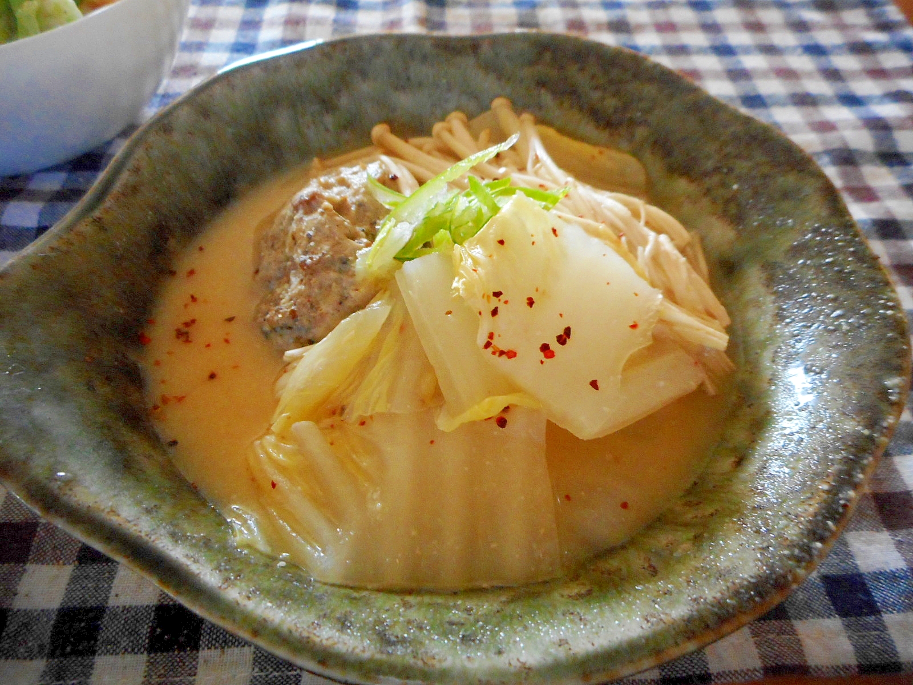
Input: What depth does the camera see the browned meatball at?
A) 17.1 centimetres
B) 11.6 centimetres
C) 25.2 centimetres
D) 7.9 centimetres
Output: A
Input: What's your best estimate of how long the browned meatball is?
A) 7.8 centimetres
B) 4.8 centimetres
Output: B
